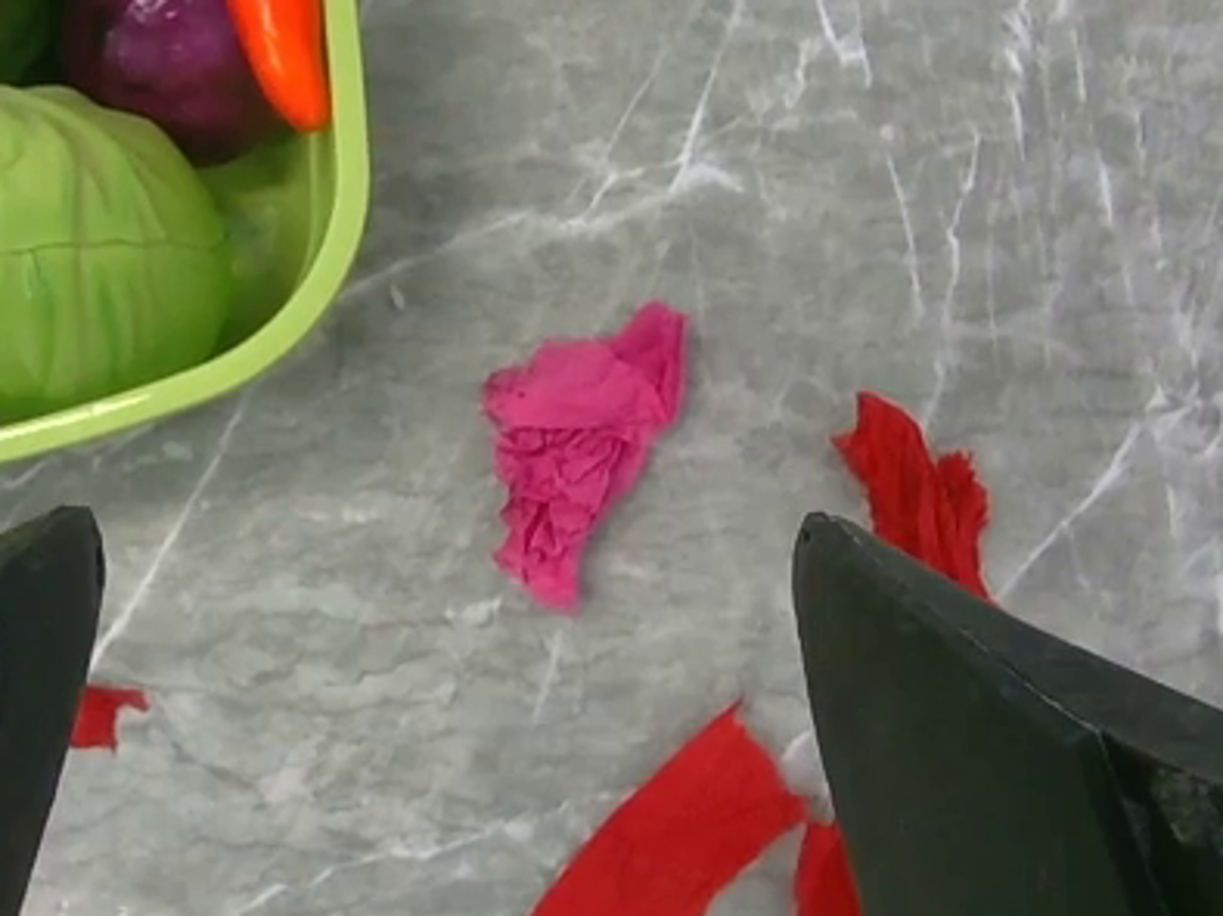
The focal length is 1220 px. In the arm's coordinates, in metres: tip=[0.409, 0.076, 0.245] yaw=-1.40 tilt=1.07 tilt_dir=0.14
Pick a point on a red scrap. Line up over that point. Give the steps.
Red scrap: at (929, 504)
Spot straight below the gripper: (439, 592)
Gap right in the picture ≈ 0.153 m
Gap up in the picture ≈ 0.026 m
Picture right, in the arm's axes = (cos(yaw), sin(yaw)) = (cos(-1.40), sin(-1.40)) = (0.170, -0.985)
Picture up, in the arm's axes = (-sin(yaw), cos(yaw)) = (0.985, 0.170)
Move = gap right * picture right + gap up * picture up = 0.153 * (0.170, -0.985) + 0.026 * (0.985, 0.170) = (0.052, -0.146) m
Target = tip + move = (0.409, 0.076) + (0.052, -0.146) = (0.461, -0.070) m
Length of the move = sqrt(0.052^2 + (-0.146)^2) = 0.155 m
Lined up before the move (within 0.02 m)? 0.155 >= 0.02, so no
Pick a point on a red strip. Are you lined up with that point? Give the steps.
Red strip: at (631, 895)
Spot straight below the gripper: (439, 592)
Gap right in the picture ≈ 0.058 m
Gap up in the picture ≈ -0.090 m
Picture right, in the arm's axes = (cos(yaw), sin(yaw)) = (cos(-1.40), sin(-1.40)) = (0.170, -0.985)
Picture up, in the arm's axes = (-sin(yaw), cos(yaw)) = (0.985, 0.170)
Move = gap right * picture right + gap up * picture up = 0.058 * (0.170, -0.985) + (-0.090) * (0.985, 0.170) = (-0.079, -0.072) m
Target = tip + move = (0.409, 0.076) + (-0.079, -0.072) = (0.330, 0.004) m
Length of the move = sqrt((-0.079)^2 + (-0.072)^2) = 0.107 m
Lined up (within 0.02 m)? 0.107 >= 0.02, so no
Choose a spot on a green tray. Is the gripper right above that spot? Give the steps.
Green tray: at (293, 197)
Spot straight below the gripper: (439, 592)
Gap right in the picture ≈ -0.045 m
Gap up in the picture ≈ 0.119 m
Picture right, in the arm's axes = (cos(yaw), sin(yaw)) = (cos(-1.40), sin(-1.40)) = (0.170, -0.985)
Picture up, in the arm's axes = (-sin(yaw), cos(yaw)) = (0.985, 0.170)
Move = gap right * picture right + gap up * picture up = -0.045 * (0.170, -0.985) + 0.119 * (0.985, 0.170) = (0.110, 0.065) m
Target = tip + move = (0.409, 0.076) + (0.110, 0.065) = (0.519, 0.141) m
Length of the move = sqrt(0.110^2 + 0.065^2) = 0.128 m
Lined up (within 0.02 m)? 0.128 >= 0.02, so no
